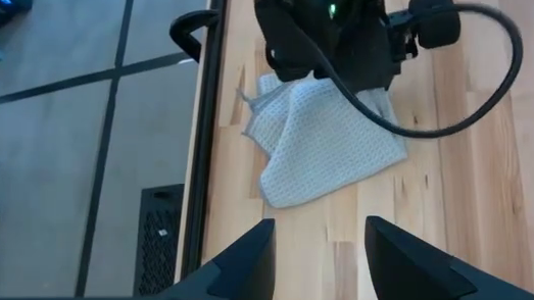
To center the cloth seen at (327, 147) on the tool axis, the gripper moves 4 centimetres right and 6 centimetres down.
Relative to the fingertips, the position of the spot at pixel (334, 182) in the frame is higher.
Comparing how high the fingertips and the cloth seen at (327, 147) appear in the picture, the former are lower.
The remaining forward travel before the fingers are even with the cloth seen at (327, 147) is 33 centimetres.
